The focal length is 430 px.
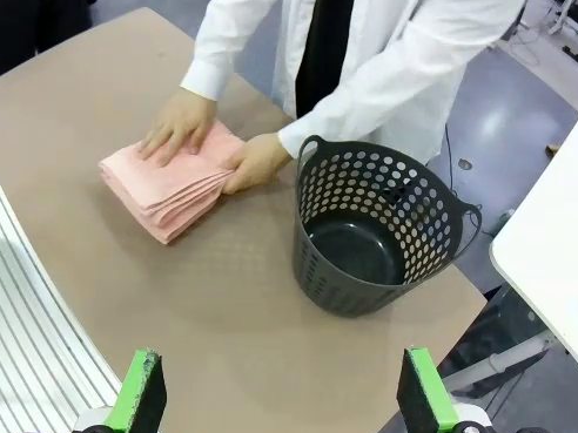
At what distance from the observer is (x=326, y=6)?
2.315 feet

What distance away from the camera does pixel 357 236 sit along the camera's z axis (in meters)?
0.779

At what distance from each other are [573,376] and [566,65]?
2846 mm

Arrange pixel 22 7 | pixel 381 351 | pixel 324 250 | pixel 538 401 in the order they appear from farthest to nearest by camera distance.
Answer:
pixel 538 401, pixel 22 7, pixel 324 250, pixel 381 351

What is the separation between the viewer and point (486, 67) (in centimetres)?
274.2

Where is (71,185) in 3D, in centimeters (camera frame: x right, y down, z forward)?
(-42.8, -6.6, 76.0)

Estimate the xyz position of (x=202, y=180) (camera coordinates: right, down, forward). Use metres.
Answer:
(-0.150, -0.065, 0.729)

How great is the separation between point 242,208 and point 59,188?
371 mm

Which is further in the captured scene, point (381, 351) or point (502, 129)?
point (502, 129)

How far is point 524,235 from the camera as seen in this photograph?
2.837 ft

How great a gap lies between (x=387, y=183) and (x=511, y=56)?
119.17 inches

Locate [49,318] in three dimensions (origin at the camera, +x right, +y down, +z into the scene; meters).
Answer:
(-0.487, 0.203, 0.751)

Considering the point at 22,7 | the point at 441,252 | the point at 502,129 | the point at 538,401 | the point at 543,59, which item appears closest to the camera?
the point at 441,252

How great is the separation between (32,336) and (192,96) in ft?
1.887

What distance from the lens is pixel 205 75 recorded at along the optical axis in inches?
29.68

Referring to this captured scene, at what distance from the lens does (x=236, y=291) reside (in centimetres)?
69.7

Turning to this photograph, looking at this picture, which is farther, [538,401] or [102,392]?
[538,401]

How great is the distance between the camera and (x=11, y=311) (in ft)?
2.431

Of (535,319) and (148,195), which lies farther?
(535,319)

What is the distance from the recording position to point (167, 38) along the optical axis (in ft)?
3.400

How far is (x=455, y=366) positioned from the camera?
57.58 inches

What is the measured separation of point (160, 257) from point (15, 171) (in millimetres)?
392

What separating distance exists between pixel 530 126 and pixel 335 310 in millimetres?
2499
